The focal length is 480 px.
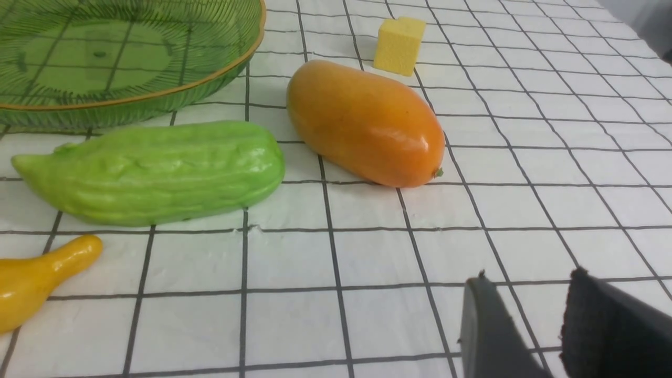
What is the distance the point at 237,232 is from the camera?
10.47 inches

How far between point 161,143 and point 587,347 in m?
0.207

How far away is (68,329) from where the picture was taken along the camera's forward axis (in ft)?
0.711

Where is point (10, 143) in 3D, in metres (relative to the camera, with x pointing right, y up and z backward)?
(-0.202, 0.033, -0.288)

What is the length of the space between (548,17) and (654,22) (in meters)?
0.410

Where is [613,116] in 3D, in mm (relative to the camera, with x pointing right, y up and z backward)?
(225, 68, -402)

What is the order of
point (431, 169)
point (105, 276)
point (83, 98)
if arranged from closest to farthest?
point (105, 276)
point (431, 169)
point (83, 98)

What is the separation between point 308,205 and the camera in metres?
0.287

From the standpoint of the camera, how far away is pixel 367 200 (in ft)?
0.970

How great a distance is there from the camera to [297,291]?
0.245 meters

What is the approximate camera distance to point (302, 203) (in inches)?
11.32

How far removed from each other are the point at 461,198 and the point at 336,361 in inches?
5.50

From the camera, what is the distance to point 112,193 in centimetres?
23.1

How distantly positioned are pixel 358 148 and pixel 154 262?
0.128 meters

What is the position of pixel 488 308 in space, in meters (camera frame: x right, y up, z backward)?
(0.029, -0.022, -0.096)

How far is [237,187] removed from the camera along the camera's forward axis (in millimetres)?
252

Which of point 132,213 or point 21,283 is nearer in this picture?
point 21,283

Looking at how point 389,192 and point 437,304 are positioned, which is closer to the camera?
point 437,304

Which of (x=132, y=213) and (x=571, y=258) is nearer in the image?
(x=132, y=213)

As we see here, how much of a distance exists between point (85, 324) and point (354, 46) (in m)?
0.312

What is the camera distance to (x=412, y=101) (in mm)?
283

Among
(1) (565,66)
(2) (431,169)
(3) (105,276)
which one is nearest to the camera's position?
(3) (105,276)

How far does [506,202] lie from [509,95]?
5.25 inches
